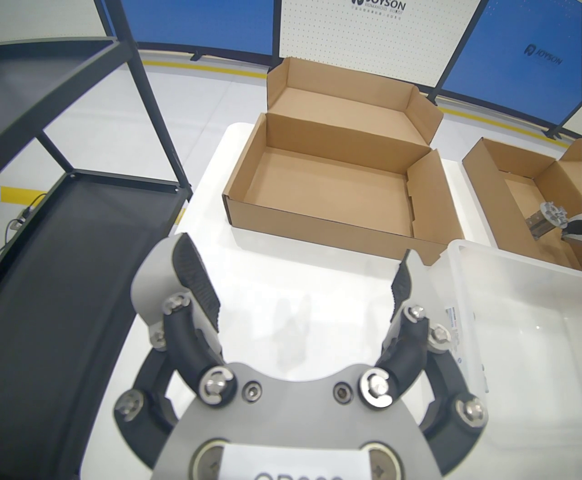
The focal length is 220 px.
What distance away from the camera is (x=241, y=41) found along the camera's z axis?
1.606 metres

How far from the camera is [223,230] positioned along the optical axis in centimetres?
32.3

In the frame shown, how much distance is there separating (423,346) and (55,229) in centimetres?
64.8

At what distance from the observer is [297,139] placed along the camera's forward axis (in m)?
0.407

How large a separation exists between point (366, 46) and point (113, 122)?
1827 mm

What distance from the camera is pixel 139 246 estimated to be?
0.420 meters

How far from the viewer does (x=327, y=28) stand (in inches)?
58.23

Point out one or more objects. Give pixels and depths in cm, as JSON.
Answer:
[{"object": "black rack", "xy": [67, 255], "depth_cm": 39.5}]

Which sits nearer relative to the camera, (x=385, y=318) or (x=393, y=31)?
(x=385, y=318)

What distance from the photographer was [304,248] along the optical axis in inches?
12.59

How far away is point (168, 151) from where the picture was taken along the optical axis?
47.8 centimetres

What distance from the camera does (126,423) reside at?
62mm

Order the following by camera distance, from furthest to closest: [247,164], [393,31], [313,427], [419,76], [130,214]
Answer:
[419,76] → [393,31] → [130,214] → [247,164] → [313,427]

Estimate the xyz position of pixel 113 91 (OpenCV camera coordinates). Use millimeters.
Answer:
(-1273, -1102, 1495)

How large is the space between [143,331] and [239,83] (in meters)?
2.025

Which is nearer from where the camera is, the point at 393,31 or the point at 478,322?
the point at 478,322

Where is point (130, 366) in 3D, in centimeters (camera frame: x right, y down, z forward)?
(-17.2, 13.6, 22.8)

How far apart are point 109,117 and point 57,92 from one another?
5.040ft
